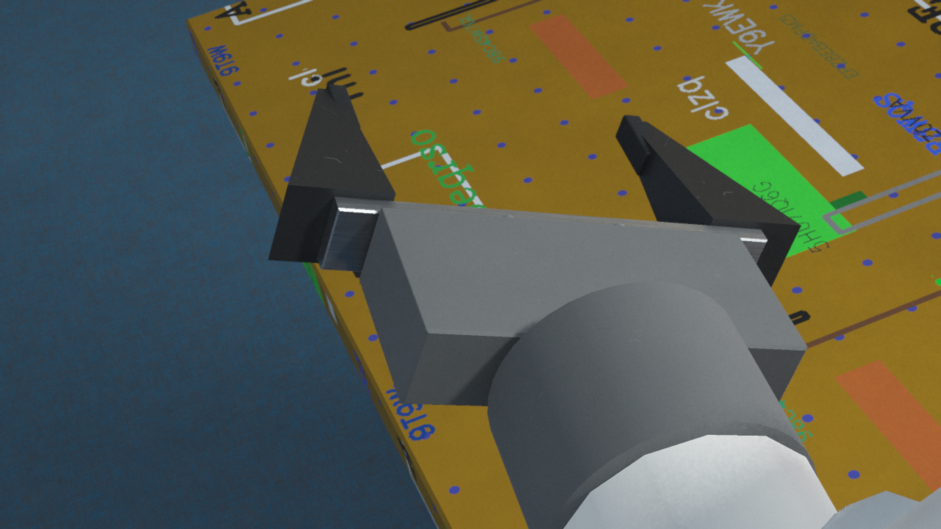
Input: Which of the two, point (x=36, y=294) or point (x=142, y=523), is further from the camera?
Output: Point (x=36, y=294).
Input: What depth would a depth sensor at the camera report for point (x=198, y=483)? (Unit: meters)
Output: 2.04 m.
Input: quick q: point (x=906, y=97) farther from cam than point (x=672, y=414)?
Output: Yes.
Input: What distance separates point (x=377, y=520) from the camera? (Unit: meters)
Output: 1.94 m.
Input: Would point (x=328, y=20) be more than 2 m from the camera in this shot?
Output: No.
